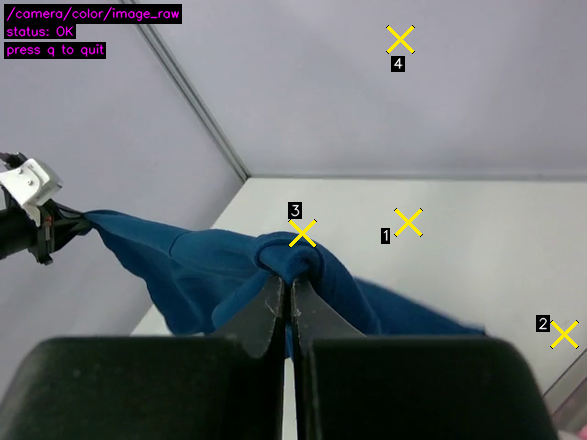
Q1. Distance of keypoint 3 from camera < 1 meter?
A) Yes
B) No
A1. A

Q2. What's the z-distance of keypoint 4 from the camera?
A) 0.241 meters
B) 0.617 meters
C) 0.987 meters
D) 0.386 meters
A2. B

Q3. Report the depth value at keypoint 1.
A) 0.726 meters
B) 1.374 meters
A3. A

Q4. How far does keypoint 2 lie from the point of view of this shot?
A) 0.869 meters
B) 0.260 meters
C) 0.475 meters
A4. C

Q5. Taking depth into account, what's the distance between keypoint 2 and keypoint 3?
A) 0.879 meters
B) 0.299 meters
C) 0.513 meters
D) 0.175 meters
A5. C

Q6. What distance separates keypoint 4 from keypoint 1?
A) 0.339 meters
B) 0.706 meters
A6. A

